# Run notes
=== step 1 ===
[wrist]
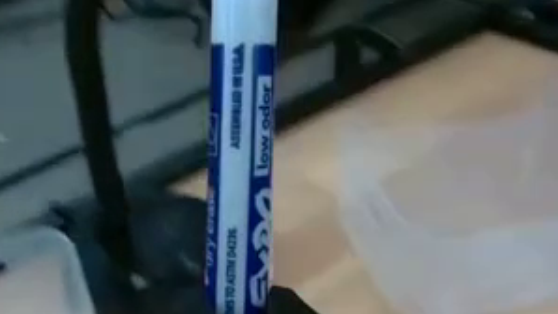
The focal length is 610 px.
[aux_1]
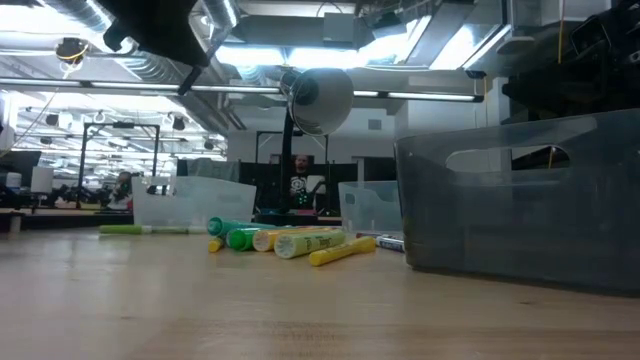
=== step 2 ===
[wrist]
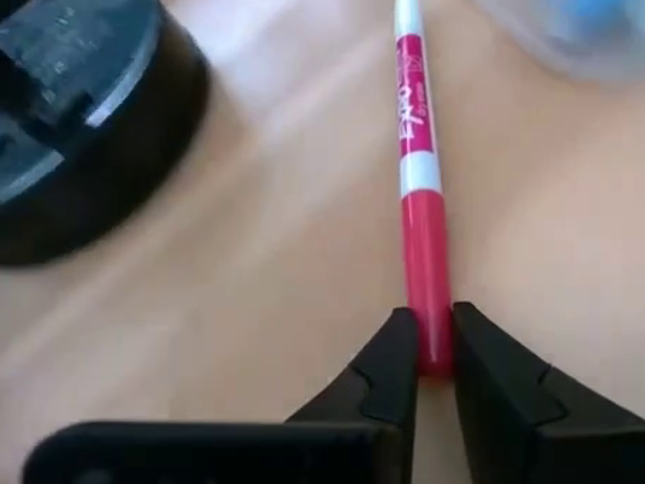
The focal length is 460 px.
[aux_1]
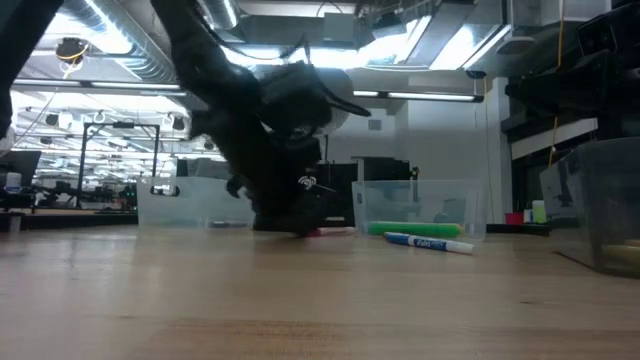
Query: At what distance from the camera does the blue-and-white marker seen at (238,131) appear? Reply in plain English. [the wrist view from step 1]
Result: Its depth is about 9.4cm.
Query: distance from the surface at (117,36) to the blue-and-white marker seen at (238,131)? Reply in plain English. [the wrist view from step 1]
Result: Estimated: 265.2cm.
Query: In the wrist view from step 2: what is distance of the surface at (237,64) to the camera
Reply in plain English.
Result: Its depth is about 16.2cm.
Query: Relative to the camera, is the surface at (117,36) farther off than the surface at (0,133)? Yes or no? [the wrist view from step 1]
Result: Yes
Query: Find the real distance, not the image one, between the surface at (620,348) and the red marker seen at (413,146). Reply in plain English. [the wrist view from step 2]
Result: Best guess: 5.9cm.
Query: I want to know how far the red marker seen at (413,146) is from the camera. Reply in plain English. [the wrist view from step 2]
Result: Its depth is about 10.3cm.
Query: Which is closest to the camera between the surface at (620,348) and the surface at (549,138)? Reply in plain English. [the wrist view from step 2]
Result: The surface at (620,348) is the nearer one.
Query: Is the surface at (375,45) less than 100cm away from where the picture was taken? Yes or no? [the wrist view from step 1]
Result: Yes
